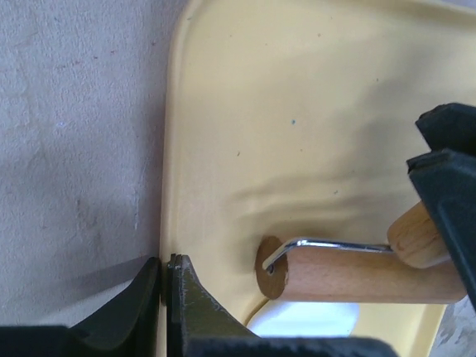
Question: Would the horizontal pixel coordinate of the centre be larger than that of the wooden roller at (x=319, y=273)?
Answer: no

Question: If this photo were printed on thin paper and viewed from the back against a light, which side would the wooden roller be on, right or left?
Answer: left

